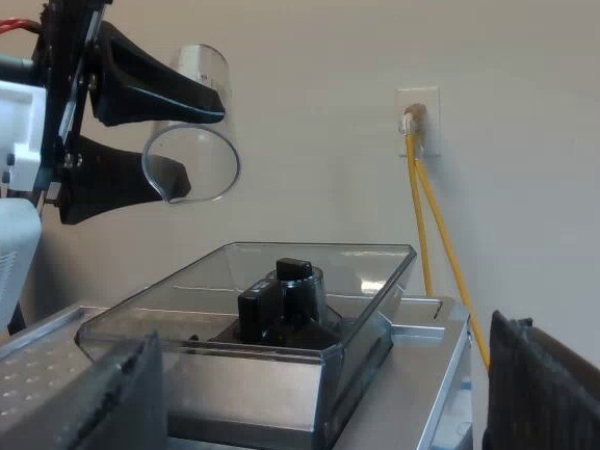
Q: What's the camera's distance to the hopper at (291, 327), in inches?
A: 14.5 in
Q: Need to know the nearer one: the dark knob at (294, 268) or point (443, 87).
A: The dark knob at (294, 268)
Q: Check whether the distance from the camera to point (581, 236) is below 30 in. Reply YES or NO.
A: NO
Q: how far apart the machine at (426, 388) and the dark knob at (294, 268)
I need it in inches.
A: 4.1 in
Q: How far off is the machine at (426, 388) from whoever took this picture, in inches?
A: 13.4 in
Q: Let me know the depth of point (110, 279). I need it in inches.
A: 58.6 in
